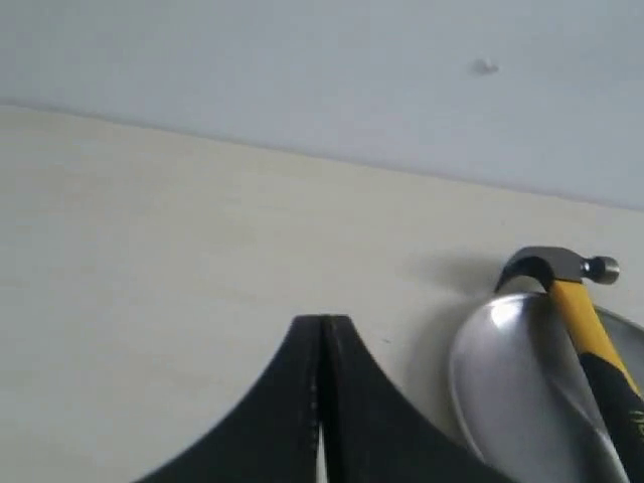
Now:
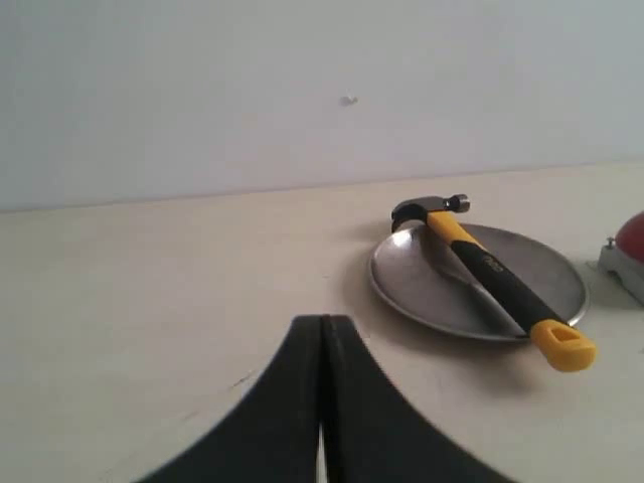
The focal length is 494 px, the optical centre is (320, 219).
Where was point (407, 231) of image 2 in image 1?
[517, 299]
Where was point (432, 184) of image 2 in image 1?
[561, 214]
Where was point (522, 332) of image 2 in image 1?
out of view
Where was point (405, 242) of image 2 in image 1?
[510, 318]
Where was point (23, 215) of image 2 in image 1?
[56, 126]
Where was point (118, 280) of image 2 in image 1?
[126, 262]
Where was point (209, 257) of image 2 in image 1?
[246, 257]
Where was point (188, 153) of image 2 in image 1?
[258, 97]
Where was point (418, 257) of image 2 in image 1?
[524, 347]
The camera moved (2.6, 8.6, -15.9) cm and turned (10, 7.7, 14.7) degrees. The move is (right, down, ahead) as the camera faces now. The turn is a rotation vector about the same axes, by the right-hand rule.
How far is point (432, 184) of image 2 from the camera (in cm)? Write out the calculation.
In image 1: (561, 214)
Lens distortion: small
With the camera's turn undone = (561, 214) rotated by (-10, -7.7, -14.7) degrees = (487, 248)
Shift in y = 248 − 184 = 64 px
Pixels from centre = 248 − 219 = 29 px
Depth = (focal length × move down − pixels from centre × move ahead) / shift = (494 × 8.6 − 29 × (-15.9)) / 64 = (4248.4 − (-461.1)) / 64 = 4709.5 / 64 = 73.6 cm
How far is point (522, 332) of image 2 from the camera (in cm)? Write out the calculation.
In image 1: out of view, so can't triangulate
Depth ≈ 42.2 cm
